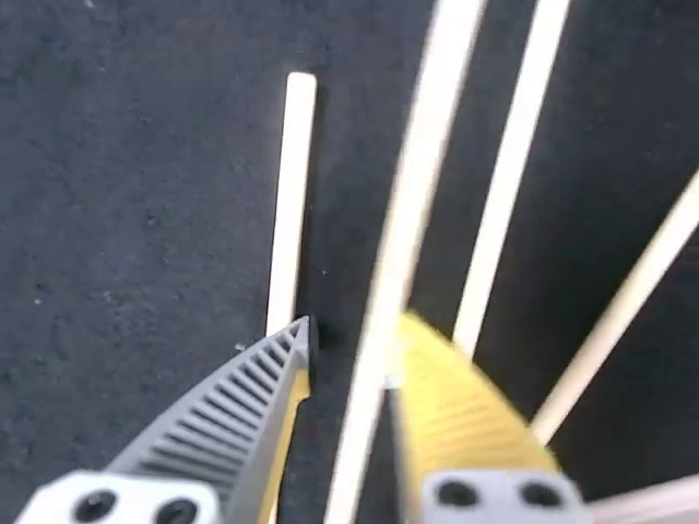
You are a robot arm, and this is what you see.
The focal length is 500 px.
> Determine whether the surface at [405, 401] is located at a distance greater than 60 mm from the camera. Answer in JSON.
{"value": true}
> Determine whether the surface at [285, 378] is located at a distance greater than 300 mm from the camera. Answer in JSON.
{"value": false}
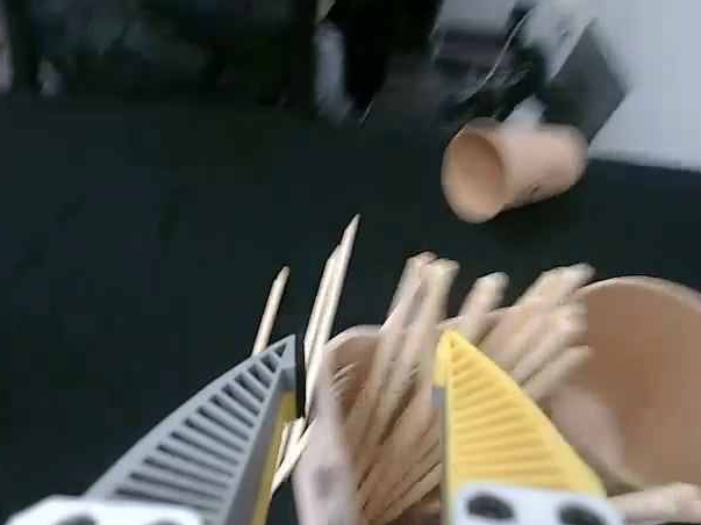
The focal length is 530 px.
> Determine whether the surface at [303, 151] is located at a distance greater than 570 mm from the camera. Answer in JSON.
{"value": false}
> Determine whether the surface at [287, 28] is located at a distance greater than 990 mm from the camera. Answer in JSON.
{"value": false}
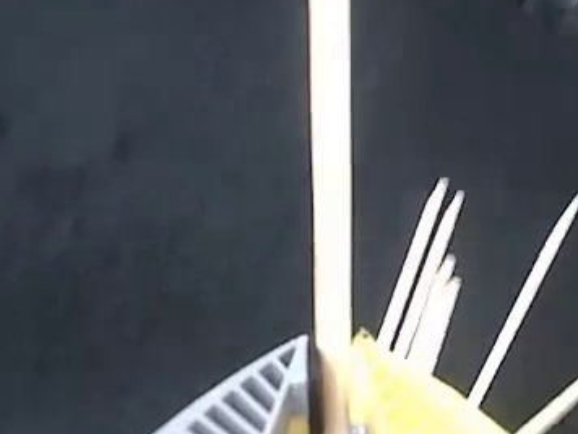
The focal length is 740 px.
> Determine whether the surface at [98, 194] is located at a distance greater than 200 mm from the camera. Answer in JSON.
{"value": true}
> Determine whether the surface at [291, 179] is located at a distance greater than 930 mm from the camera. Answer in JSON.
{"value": false}
